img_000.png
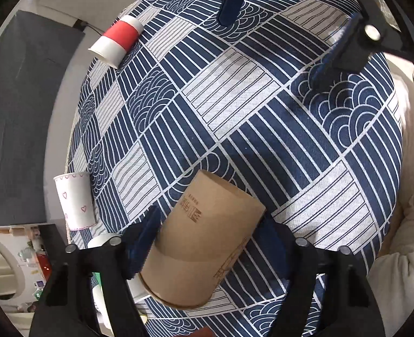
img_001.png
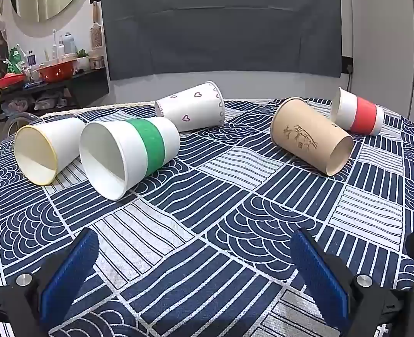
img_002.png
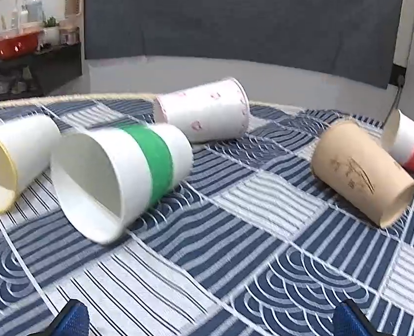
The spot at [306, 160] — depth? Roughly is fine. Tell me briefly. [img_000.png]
Estimated at 11 centimeters.
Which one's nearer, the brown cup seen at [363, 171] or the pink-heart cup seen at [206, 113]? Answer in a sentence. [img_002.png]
It's the brown cup.
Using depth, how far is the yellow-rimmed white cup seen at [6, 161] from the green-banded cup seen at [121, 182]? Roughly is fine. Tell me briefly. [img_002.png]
Estimated: 11 centimeters.
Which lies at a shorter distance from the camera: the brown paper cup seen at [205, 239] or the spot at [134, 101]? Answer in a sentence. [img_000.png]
The brown paper cup seen at [205, 239] is closer.
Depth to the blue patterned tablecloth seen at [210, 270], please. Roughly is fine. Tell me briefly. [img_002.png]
Looks like 17 centimeters.
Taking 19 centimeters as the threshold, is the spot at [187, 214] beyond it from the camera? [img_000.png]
no
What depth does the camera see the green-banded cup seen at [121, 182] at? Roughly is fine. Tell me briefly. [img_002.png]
Close to 16 centimeters.
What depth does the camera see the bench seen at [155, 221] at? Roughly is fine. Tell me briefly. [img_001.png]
19 centimeters, roughly.
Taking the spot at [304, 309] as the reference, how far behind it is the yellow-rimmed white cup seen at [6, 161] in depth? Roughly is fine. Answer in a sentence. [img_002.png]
The gap is 4 centimeters.
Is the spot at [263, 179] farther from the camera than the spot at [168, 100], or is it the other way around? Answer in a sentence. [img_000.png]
The spot at [168, 100] lies farther out.
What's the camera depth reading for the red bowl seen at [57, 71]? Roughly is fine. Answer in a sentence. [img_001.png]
Its depth is about 73 centimeters.
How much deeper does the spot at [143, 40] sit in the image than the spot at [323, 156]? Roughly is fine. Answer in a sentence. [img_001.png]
The spot at [143, 40] is farther by 73 centimeters.
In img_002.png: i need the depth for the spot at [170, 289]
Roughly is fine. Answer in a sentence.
It's 16 centimeters away.
